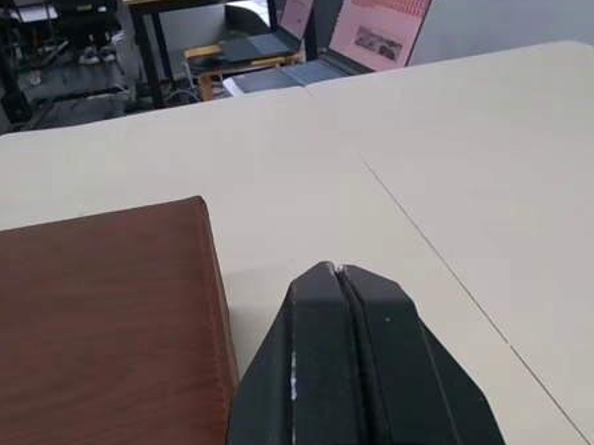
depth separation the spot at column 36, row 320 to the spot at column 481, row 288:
10.0 cm
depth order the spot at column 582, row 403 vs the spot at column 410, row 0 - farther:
The spot at column 410, row 0
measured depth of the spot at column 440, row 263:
34.4 cm
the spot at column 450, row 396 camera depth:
6.5 cm
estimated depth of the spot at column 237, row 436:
6.2 cm
